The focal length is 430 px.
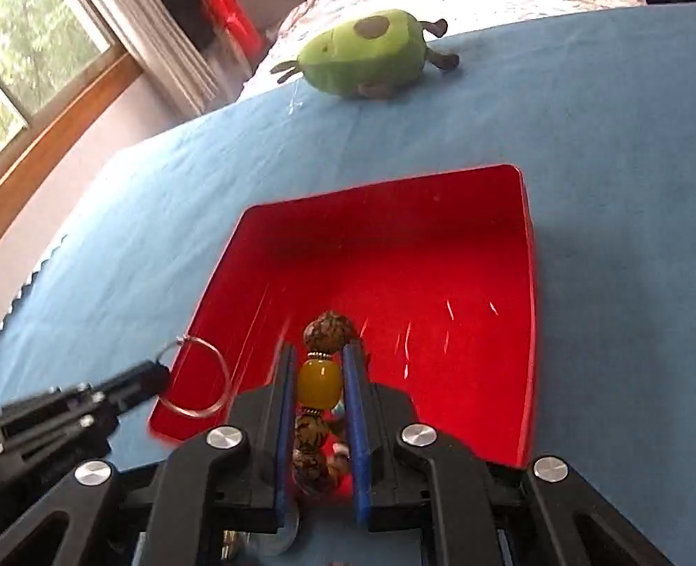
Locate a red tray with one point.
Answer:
(526, 271)

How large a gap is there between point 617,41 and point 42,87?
6.723ft

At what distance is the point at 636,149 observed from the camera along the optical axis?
32.5 centimetres

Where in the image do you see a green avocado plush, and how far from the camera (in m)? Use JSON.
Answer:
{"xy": [369, 54], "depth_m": 0.502}

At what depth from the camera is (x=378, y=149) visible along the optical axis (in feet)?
1.574

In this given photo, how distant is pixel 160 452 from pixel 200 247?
0.264 meters

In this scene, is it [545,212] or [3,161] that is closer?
[545,212]

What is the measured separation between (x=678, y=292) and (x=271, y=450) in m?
0.303

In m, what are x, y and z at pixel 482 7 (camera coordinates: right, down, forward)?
(0.537, -1.031, 1.341)

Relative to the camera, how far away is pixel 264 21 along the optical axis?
2.540 metres

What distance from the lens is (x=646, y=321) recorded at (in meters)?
0.246

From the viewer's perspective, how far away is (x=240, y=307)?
38.5 centimetres

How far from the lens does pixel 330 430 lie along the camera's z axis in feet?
0.405

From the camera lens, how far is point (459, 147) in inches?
16.74

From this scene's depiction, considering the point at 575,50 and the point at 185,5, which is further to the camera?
the point at 185,5

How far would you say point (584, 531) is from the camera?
5.5 centimetres

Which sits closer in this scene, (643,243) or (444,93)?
(643,243)

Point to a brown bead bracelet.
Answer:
(319, 383)

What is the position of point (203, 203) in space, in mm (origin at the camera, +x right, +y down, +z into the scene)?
(-204, -111, 578)

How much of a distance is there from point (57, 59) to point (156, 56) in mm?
503
